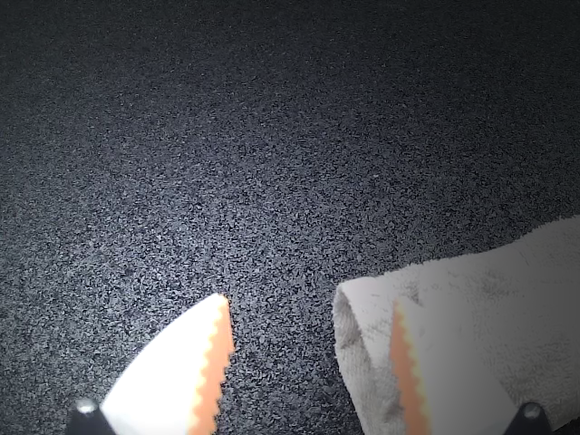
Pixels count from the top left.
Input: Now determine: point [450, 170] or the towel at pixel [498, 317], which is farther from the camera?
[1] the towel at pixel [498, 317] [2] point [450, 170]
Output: [2]
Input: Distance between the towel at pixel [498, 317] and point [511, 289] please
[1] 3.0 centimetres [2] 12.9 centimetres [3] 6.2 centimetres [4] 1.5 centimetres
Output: [4]
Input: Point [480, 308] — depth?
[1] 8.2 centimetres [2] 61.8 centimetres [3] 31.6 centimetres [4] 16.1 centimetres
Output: [4]
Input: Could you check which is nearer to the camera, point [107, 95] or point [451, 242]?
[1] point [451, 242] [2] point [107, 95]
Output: [1]
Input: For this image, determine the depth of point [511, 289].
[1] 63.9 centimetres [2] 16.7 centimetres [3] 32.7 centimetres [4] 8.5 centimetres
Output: [2]
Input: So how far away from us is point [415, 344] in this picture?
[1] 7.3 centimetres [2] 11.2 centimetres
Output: [2]
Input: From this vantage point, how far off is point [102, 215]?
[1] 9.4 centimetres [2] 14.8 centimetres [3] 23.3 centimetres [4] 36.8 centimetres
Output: [3]
